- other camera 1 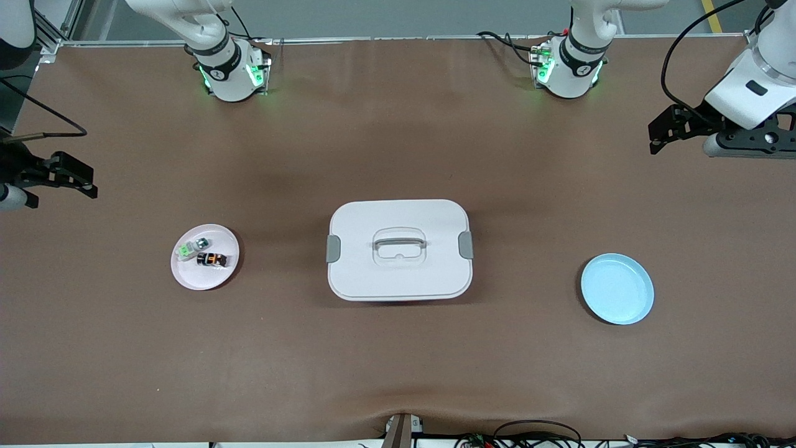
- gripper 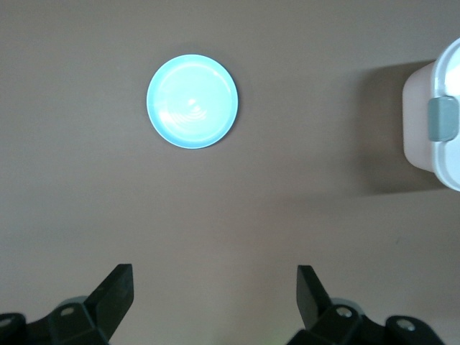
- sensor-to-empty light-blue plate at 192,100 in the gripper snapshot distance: 572 mm.
